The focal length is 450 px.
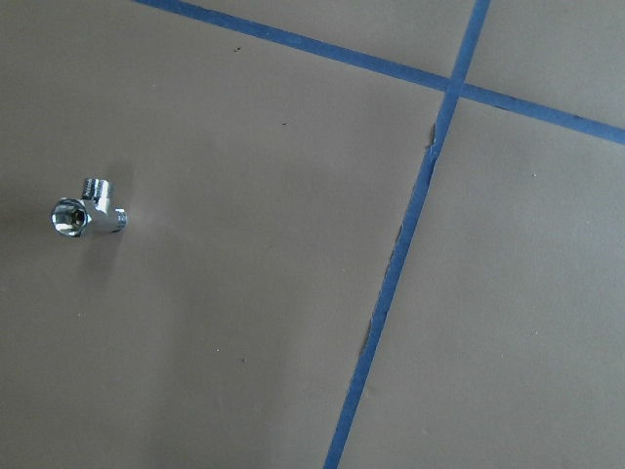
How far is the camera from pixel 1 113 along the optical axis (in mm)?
345

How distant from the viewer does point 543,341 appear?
1.064ft

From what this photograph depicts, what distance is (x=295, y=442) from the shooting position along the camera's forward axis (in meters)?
0.34

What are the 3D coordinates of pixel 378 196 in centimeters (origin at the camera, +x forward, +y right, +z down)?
(32.9, 4.7, -2.6)

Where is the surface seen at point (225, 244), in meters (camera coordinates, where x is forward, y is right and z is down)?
(0.337, -0.066, 0.009)

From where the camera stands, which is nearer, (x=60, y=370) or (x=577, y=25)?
(x=577, y=25)

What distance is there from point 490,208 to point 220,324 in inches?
8.49

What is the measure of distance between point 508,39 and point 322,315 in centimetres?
23.9

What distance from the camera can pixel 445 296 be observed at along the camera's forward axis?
328 mm

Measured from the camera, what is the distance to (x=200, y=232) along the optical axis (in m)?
0.34

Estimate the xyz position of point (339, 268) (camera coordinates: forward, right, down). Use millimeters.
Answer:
(332, 19, 26)

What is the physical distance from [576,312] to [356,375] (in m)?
0.16

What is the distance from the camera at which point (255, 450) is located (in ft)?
1.11

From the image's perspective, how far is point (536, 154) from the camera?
0.32 meters

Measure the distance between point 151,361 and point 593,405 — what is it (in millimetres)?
325

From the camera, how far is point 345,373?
33.3 centimetres

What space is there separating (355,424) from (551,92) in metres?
0.28

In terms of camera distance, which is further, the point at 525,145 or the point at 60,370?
the point at 60,370

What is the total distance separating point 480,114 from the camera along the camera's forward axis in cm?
32.4

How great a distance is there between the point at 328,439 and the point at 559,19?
34.6 cm
